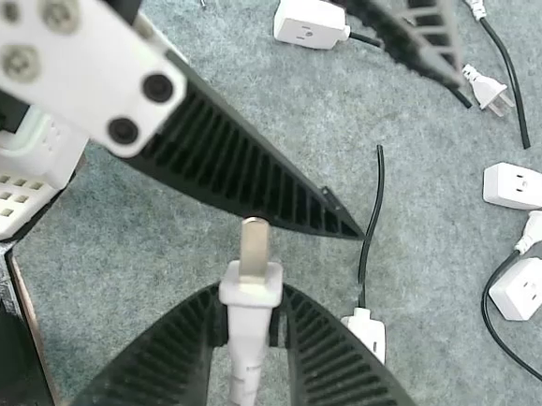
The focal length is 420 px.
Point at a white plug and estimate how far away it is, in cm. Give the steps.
Position in the image: (313, 23)
Endpoints: (274, 21), (349, 26)
Span in the image = sqrt((349 - 274)**2 + (26 - 21)**2) = 75 px
Actual span ~ 5.7 cm
Depth = focal length * actual span / span in the image = 420 * 5.7 / 75 = 31.9 cm
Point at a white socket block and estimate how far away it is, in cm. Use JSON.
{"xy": [522, 289], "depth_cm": 32.8}
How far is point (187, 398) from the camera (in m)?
0.08
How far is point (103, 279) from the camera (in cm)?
26.7
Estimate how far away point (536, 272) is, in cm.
33.7
